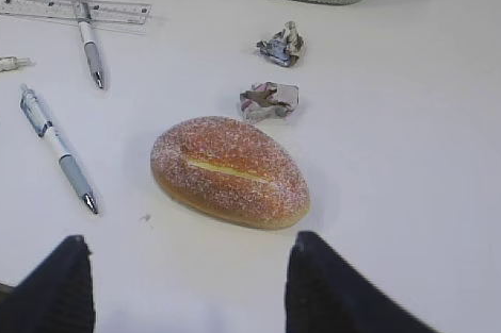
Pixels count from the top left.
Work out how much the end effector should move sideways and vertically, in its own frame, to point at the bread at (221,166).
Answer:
Right by 2.7 cm / down by 8.3 cm
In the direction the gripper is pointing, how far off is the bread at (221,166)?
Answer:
About 20.0 cm
